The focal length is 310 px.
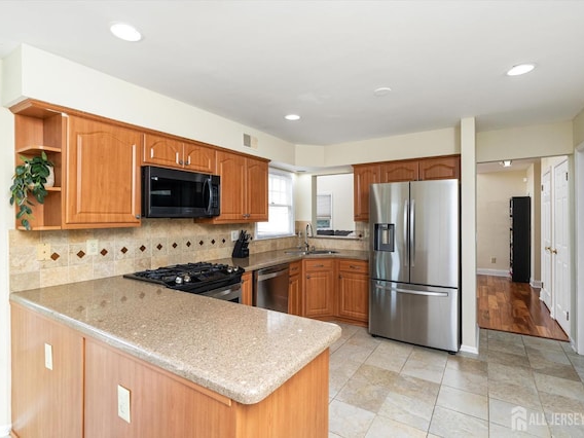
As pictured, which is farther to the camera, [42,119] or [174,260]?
[174,260]

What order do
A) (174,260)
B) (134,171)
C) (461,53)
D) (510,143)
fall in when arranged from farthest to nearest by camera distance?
(510,143)
(174,260)
(134,171)
(461,53)

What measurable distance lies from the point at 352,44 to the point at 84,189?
193cm

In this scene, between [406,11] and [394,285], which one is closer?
[406,11]

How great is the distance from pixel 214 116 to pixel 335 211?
17.2 ft

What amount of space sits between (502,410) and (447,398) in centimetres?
35

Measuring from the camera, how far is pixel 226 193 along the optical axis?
320 centimetres

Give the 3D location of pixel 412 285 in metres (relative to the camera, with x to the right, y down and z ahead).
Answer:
(1.29, 0.71, 3.36)

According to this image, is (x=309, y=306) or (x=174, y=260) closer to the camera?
(x=174, y=260)

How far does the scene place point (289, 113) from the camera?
10.1 feet

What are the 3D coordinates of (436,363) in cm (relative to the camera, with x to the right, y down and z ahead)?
(138, 138, 300)

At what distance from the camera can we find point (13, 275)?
1976 millimetres

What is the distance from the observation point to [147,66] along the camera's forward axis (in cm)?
212

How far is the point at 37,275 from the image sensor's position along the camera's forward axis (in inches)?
81.8

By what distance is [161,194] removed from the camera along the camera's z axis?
250 centimetres

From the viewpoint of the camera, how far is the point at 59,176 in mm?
2014

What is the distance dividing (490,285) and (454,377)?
4.27m

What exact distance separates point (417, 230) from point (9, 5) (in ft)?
11.3

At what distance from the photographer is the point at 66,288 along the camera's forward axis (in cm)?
208

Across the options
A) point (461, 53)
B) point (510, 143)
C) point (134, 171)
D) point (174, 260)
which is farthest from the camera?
point (510, 143)

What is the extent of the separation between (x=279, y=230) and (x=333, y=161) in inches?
50.2

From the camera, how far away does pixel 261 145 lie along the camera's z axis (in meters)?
3.72

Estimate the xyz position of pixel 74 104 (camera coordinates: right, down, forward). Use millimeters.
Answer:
(-1414, -746, 2036)
